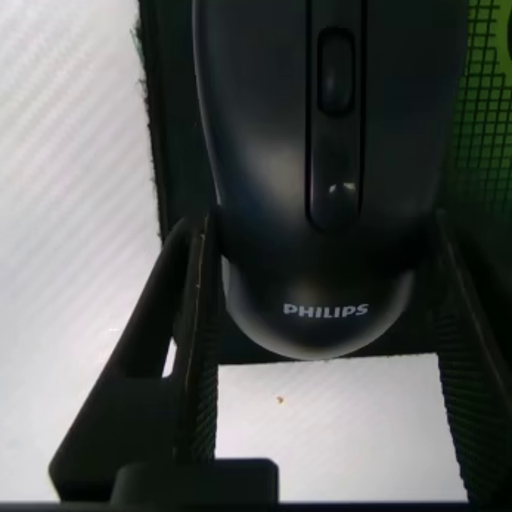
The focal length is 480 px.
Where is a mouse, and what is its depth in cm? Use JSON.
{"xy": [331, 55], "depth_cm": 9.2}
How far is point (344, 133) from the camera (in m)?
0.10
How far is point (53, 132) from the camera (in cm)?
14.1
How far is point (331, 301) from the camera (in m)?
0.11
